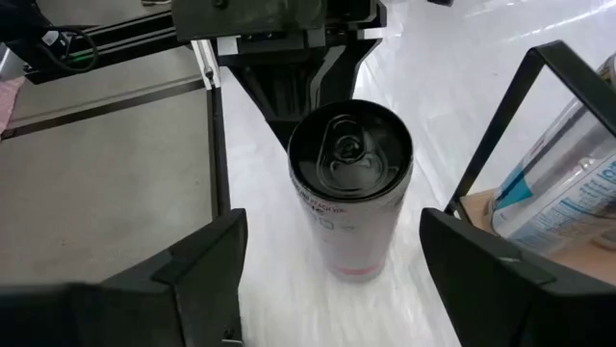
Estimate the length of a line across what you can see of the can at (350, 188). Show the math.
True size ~ 5.5 cm
Opposite edges: (290, 170), (401, 204)
Apparent size = sqrt((401 - 290)**2 + (204 - 170)**2) = 116 px
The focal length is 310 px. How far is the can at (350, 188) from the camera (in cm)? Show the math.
Depth = focal length * true size / apparent size = 310 * 5.5 / 116 = 14.7 cm
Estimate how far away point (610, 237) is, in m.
0.19
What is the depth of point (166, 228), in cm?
117.0
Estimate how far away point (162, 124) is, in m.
1.45
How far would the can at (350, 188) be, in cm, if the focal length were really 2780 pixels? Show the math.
Depth = focal length * true size / apparent size = 2780 * 5.5 / 116 = 131.8 cm
